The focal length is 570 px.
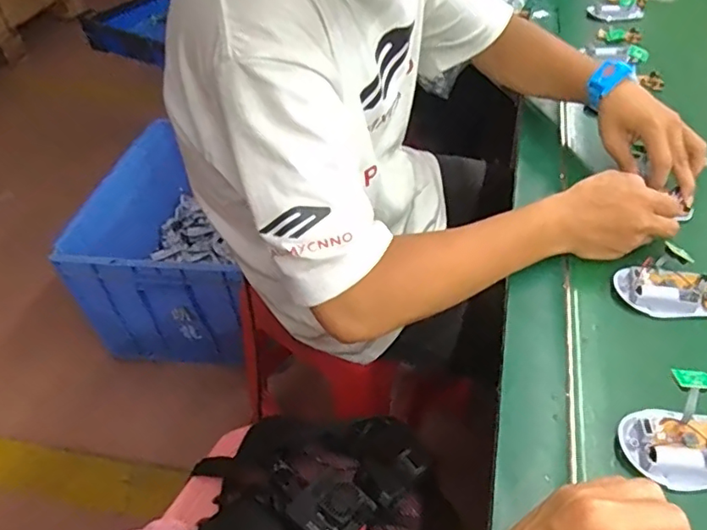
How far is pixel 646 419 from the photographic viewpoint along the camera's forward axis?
0.406m

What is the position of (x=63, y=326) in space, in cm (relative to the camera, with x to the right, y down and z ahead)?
(-83.9, 17.8, 170.4)

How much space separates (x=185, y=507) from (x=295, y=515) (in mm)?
162

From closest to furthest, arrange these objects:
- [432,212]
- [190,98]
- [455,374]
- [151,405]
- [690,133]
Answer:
[190,98] → [690,133] → [432,212] → [455,374] → [151,405]

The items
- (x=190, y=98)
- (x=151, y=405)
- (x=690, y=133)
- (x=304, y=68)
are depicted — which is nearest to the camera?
(x=304, y=68)

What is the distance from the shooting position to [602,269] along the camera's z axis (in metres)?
0.544

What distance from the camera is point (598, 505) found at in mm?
299

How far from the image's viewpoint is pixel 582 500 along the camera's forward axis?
1.007 ft

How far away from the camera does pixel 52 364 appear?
167.5 cm

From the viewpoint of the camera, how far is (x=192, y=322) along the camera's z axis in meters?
1.372

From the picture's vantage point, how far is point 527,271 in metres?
0.539

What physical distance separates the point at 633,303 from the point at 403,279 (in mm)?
215

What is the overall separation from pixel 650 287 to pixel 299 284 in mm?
319

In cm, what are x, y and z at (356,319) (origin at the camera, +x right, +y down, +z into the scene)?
(0.3, 4.7, 49.3)

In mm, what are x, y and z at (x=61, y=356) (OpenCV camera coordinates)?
(-832, 260, 1677)

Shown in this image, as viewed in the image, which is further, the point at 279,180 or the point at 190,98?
the point at 190,98

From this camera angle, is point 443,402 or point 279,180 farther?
point 443,402

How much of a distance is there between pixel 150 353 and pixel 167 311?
0.184 meters

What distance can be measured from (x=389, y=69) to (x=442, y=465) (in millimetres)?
771

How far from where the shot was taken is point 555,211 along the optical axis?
1.712 feet

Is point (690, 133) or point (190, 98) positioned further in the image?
point (690, 133)

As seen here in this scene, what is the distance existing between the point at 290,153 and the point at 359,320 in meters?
0.153

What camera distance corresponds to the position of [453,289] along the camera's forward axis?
51.1 centimetres
